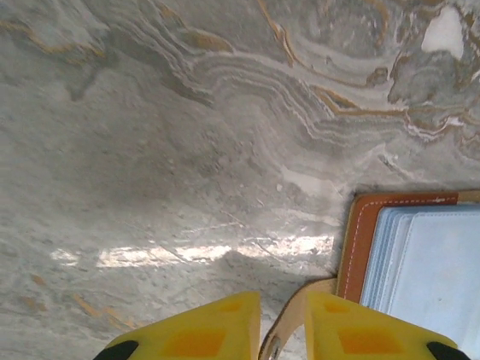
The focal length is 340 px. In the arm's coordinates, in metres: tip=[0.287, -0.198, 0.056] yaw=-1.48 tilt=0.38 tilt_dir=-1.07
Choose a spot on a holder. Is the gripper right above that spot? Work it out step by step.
Holder: at (453, 277)
Where the gripper would land: (244, 241)
Gap right in the picture: about 0.101 m
Gap up in the picture: about -0.031 m
Picture right, in the arm's axes = (cos(yaw), sin(yaw)) = (cos(-1.48), sin(-1.48)) = (0.091, -0.996)
Picture up, in the arm's axes = (-sin(yaw), cos(yaw)) = (0.996, 0.091)
Move = gap right * picture right + gap up * picture up = 0.101 * (0.091, -0.996) + (-0.031) * (0.996, 0.091) = (-0.022, -0.103) m
Goal = tip + move = (0.287, -0.198) + (-0.022, -0.103) = (0.265, -0.301) m
Distance to move = sqrt((-0.022)^2 + (-0.103)^2) = 0.105 m
Lined up (within 0.02 m)? 0.105 >= 0.02, so no
